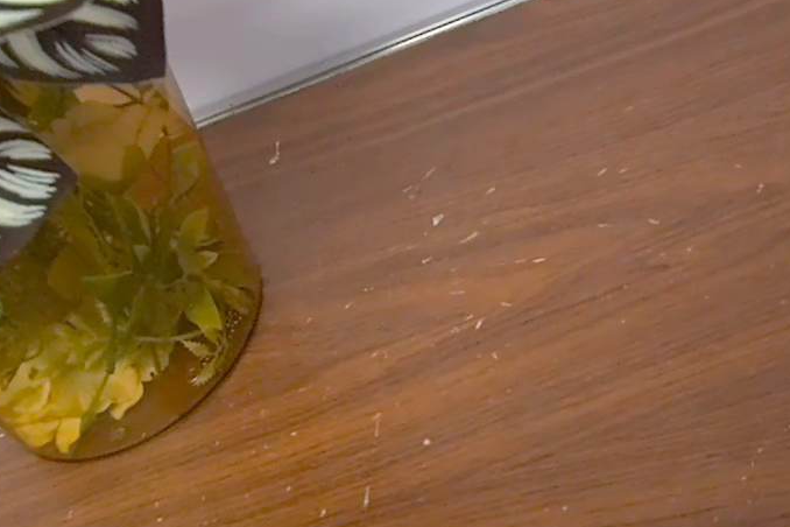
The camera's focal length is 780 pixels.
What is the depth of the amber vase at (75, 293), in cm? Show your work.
True span ≈ 15.1 cm
Edge pixels: (1, 424), (184, 106)
Apparent span = √((184 - 1)² + (424 - 106)²) = 367 px
Depth = focal length × true span / apparent span = 780 × 15.1 / 367 = 32.1 cm
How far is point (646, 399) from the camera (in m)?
0.284
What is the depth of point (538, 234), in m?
0.356
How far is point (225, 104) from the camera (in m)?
0.523
